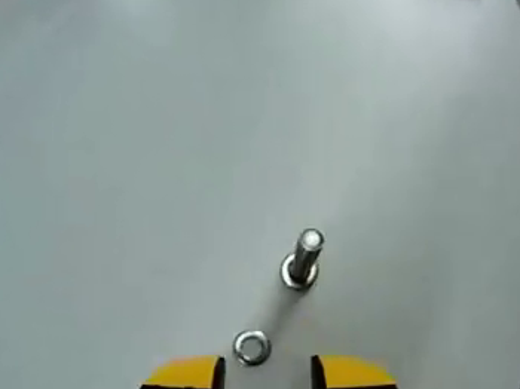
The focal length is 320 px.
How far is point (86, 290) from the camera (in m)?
0.170
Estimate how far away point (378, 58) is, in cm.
23.3
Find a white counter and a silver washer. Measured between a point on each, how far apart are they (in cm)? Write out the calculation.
White counter: at (141, 122), depth ≈ 21.5 cm
Silver washer: at (250, 349), depth ≈ 15.6 cm
Difference across the image ≈ 16.4 cm
Depth difference = 21.5 - 15.6 = 5.9 cm
Total distance = sqrt(difference across the image^2 + depth difference^2) = sqrt(16.4^2 + 5.9^2) = 17.4 cm
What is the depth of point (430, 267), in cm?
16.7
